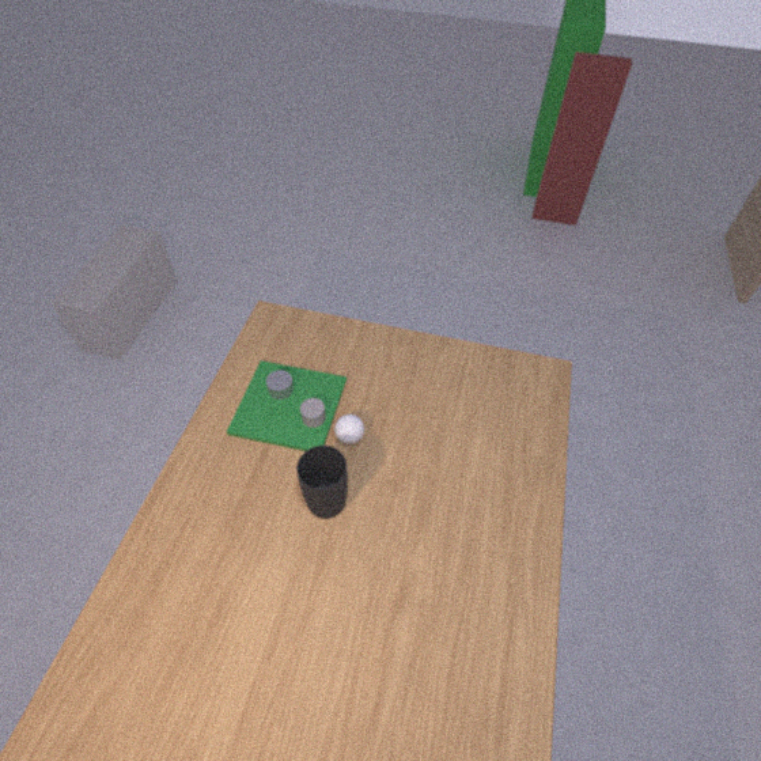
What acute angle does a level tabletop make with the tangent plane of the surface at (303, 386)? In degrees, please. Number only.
0
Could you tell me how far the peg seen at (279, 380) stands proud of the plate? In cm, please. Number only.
3.2
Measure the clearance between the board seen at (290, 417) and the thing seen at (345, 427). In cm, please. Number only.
1.7
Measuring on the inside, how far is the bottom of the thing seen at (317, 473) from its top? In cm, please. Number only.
12.3
